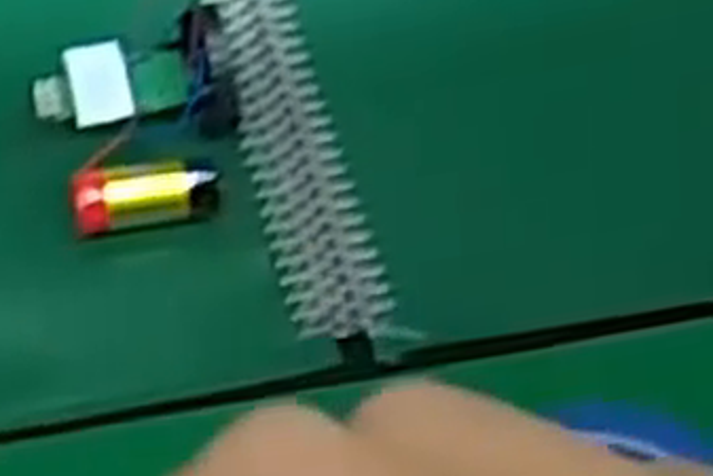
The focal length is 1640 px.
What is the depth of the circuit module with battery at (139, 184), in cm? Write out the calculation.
Opposite edges: (113, 41), (176, 224)
Real span ≈ 5.0 cm
Span in the image = √((176 − 113)² + (224 − 41)²) = 194 px
Depth = focal length × real span / span in the image = 1640 × 5.0 / 194 = 42.3 cm
